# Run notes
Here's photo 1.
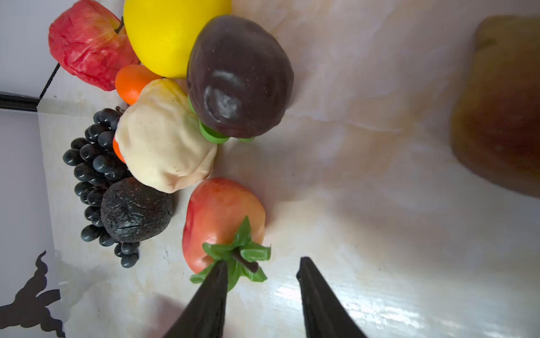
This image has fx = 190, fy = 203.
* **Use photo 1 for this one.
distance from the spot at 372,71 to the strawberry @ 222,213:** 11 cm
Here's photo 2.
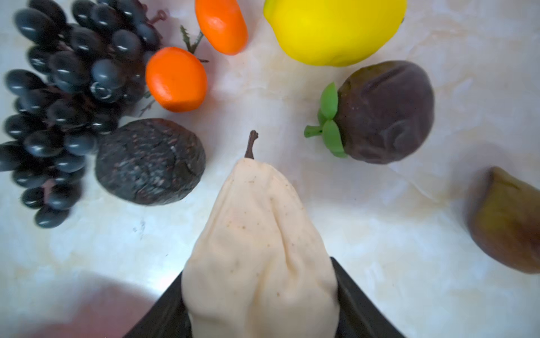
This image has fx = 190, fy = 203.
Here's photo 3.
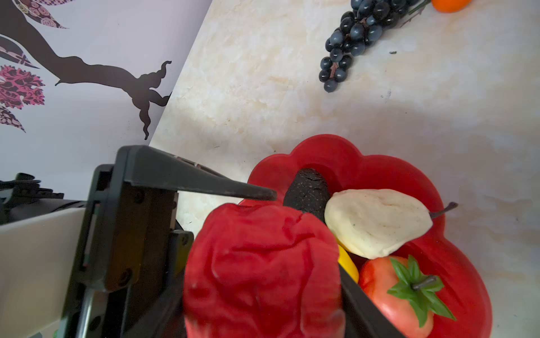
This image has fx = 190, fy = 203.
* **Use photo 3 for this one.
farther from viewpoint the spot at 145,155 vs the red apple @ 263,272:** the spot at 145,155
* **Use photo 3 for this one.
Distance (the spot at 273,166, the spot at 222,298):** 21 cm
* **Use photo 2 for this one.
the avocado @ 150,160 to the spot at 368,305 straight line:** 12 cm
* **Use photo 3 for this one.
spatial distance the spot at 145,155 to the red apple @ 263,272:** 8 cm
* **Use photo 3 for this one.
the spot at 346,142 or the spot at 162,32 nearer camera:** the spot at 346,142
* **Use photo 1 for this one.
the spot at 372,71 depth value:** 10 cm
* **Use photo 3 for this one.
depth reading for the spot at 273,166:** 27 cm
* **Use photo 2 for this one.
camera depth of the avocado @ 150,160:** 11 cm
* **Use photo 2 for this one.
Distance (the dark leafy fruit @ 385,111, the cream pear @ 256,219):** 9 cm
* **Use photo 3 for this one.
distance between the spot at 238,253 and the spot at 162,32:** 69 cm
